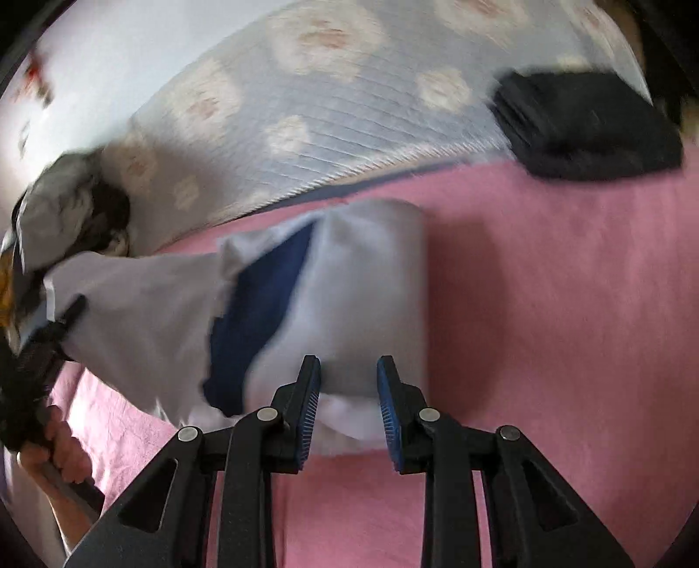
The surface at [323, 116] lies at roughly 15.7 in from the camera.
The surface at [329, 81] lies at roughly 14.3 in from the camera.
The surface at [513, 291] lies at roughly 7.3 in from the camera.
